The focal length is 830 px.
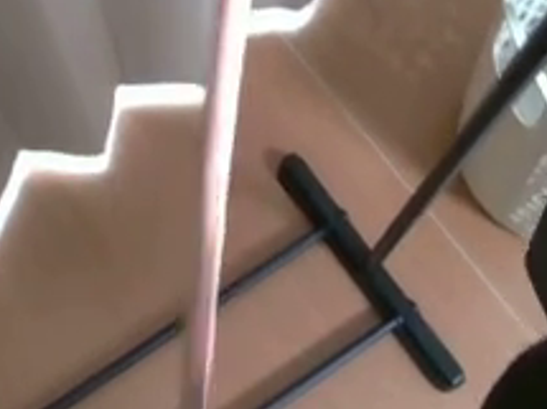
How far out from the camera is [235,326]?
1.17 metres

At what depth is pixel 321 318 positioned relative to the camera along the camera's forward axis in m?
1.19

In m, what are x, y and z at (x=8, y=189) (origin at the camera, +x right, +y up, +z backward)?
(-0.393, 0.024, -1.195)

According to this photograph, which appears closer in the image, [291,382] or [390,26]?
[291,382]

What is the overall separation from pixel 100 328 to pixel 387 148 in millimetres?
507

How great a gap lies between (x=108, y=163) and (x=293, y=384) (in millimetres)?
427

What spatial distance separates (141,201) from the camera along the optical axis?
1221 mm

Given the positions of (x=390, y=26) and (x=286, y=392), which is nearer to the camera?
(x=286, y=392)

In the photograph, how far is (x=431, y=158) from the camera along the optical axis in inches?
50.56

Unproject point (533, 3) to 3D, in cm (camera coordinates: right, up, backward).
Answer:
(34.3, 26.9, -118.9)

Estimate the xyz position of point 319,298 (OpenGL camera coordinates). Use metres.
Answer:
(0.061, -0.135, -1.195)

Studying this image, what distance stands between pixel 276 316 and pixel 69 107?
0.41 metres

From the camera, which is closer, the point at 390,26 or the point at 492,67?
the point at 492,67

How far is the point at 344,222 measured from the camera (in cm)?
120.5

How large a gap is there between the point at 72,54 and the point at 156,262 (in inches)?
13.73

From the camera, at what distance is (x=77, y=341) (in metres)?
1.14

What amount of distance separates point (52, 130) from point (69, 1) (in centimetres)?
24.9

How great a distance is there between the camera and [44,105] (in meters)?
1.05

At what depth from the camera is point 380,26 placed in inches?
53.48

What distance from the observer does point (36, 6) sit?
84.6 cm

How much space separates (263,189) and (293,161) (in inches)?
2.40
